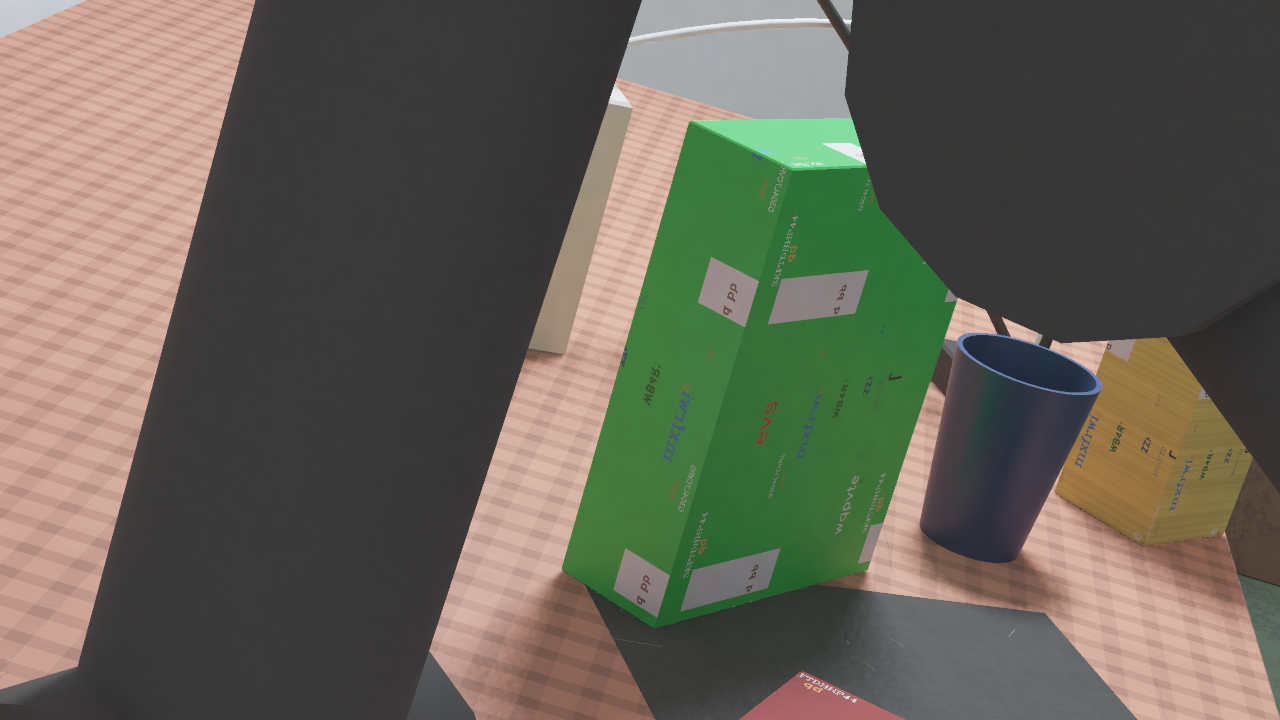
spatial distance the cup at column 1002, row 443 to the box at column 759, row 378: 0.219 m
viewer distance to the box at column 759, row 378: 1.009 m
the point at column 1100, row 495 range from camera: 1.314 m
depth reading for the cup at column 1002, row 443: 1.182 m
